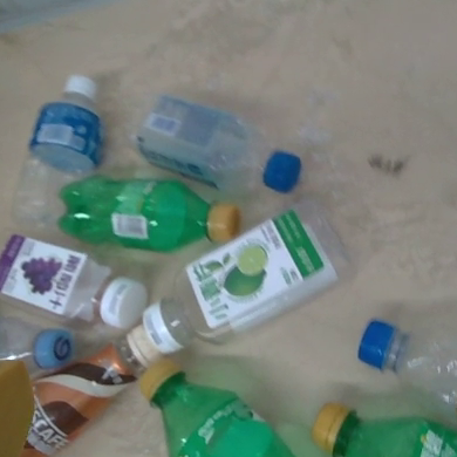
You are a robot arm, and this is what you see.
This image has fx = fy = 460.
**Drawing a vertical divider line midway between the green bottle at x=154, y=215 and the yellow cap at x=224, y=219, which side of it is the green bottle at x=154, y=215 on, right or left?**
left

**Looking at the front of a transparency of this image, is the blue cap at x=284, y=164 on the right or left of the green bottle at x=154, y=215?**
right

